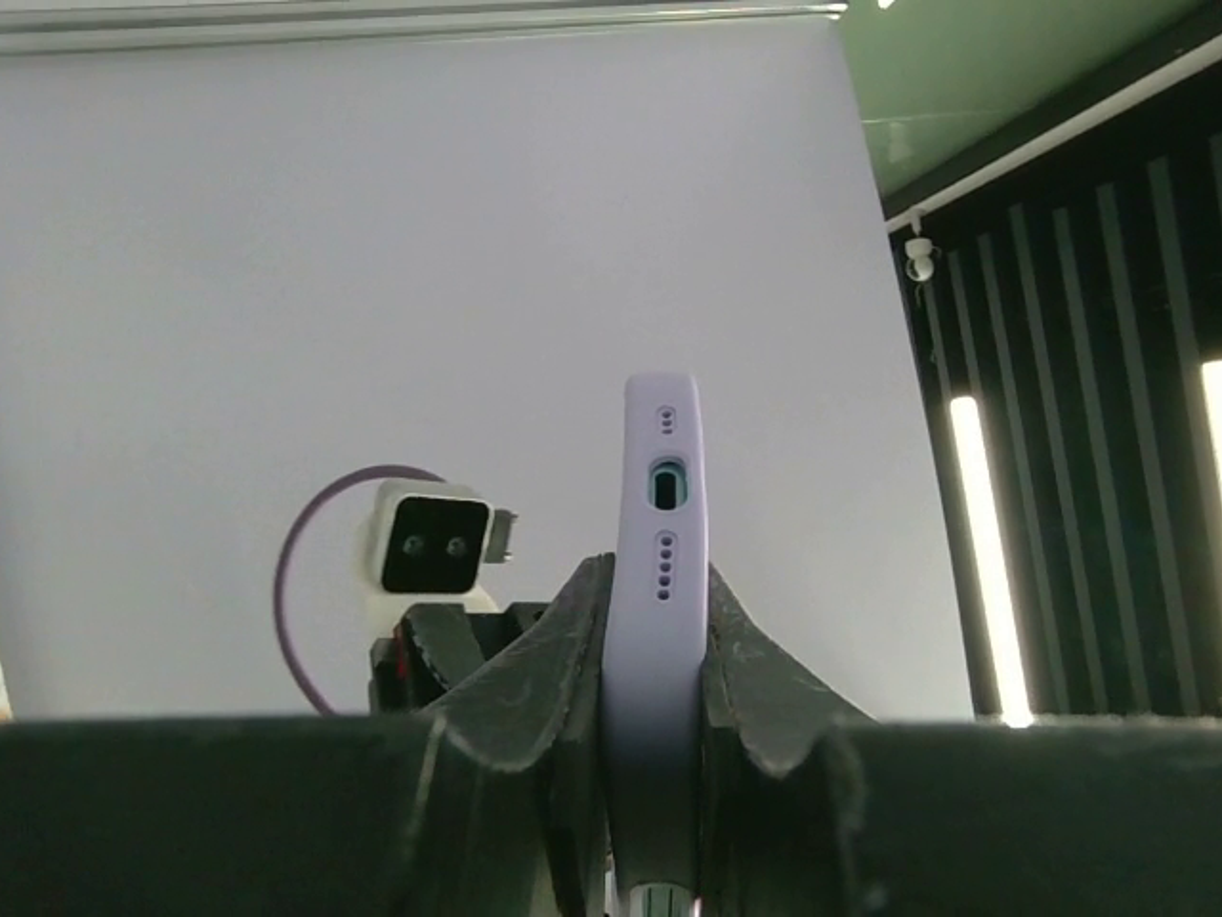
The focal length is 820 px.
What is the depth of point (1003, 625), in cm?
273.2
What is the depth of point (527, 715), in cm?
7.6
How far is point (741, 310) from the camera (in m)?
0.910
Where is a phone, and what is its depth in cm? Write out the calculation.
Position in the image: (659, 577)
Opposite edges: (605, 640), (706, 645)
Size in pixels = sqrt((706 - 605)^2 + (645 - 640)^2) = 101 px
Physical size: about 1.2 cm
Depth = focal length * physical size / size in pixels = 820 * 1.2 / 101 = 9.7 cm
